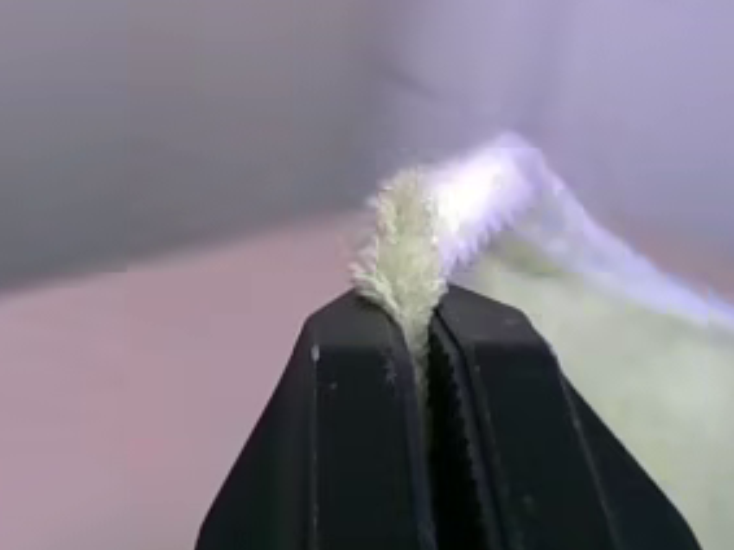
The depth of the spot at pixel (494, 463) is 6.8 cm.
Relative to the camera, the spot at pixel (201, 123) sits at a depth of 78.0 cm.
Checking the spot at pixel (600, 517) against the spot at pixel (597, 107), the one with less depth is the spot at pixel (600, 517).
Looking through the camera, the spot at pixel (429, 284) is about 9.1 cm away.
